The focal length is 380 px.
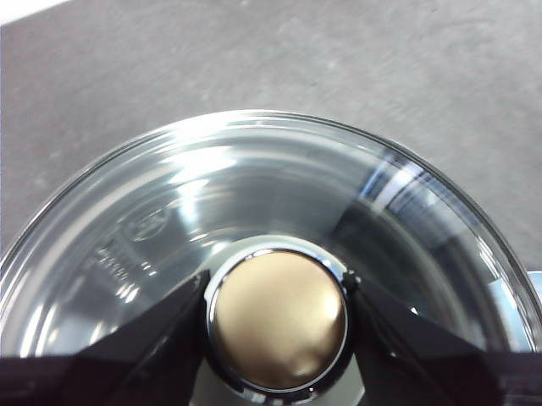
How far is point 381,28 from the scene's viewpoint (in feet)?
1.624

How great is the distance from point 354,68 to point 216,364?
1.379ft

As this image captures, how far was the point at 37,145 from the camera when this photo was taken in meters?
0.376

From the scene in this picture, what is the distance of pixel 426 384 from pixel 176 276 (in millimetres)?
159

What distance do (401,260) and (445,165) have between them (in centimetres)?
24.5

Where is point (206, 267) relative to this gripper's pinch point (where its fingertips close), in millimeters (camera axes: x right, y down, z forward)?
(-27, -3, 13)

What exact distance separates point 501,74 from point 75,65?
0.496 meters

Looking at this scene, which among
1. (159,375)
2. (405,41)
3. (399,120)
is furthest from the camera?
(405,41)

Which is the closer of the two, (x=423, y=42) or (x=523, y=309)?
(x=523, y=309)

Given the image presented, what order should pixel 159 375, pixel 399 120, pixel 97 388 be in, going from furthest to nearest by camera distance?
pixel 399 120 → pixel 159 375 → pixel 97 388

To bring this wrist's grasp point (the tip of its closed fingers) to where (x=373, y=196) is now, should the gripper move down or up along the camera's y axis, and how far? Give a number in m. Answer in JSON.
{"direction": "up", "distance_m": 0.030}

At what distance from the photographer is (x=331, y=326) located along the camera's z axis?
106 millimetres

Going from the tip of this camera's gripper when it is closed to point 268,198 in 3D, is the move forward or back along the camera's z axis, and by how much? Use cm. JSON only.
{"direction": "forward", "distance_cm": 7.4}

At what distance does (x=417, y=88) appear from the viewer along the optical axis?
1.464ft

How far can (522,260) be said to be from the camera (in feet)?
1.151

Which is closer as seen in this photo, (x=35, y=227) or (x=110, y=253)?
(x=35, y=227)

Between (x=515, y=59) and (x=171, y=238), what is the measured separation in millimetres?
488

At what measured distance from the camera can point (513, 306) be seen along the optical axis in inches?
6.14

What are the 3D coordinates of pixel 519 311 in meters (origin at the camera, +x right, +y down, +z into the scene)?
(0.097, 0.043, 0.155)

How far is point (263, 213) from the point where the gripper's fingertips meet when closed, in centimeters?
8.1

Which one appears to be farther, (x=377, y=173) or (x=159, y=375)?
(x=377, y=173)

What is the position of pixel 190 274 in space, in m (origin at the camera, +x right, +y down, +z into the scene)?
(-0.048, 0.039, 0.213)

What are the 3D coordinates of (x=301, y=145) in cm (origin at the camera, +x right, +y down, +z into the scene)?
(1.2, -2.9, 19.4)

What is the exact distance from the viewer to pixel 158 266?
209 mm

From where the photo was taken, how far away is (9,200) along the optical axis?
351mm

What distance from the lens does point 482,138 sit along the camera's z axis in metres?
0.416

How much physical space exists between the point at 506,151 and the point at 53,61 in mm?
503
